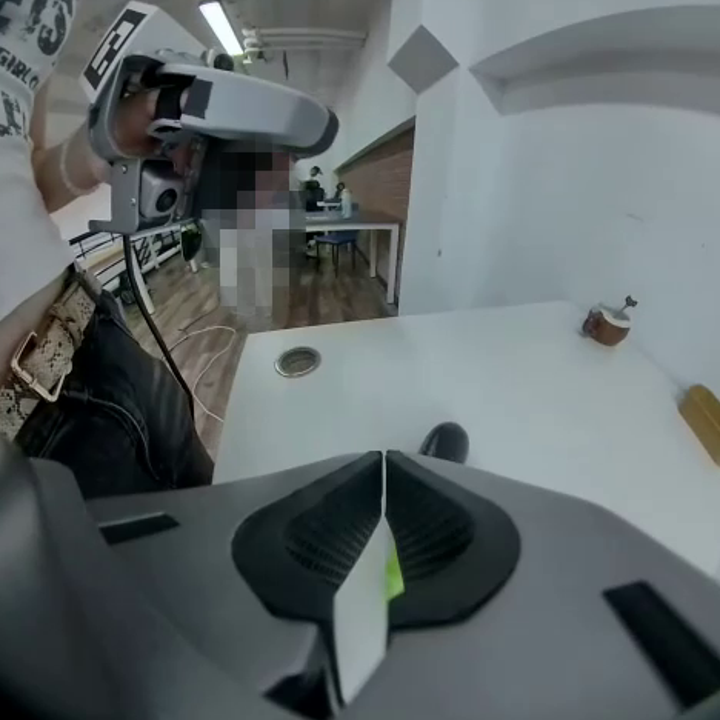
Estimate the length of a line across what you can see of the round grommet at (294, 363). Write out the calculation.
Physical size ≈ 6.9 cm
Edge pixels: (276, 369), (319, 355)
Apparent size = √((319 − 276)² + (369 − 355)²) = 45 px
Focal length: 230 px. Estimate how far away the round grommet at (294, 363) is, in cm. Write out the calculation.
Depth = focal length × physical size ÷ apparent size = 230 × 6.9 ÷ 45 = 35.3 cm
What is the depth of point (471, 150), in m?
0.752
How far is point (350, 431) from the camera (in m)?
0.248
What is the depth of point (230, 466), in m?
0.198
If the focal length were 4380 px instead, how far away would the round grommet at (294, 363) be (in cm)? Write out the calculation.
Depth = focal length × physical size ÷ apparent size = 4380 × 6.9 ÷ 45 = 671.6 cm
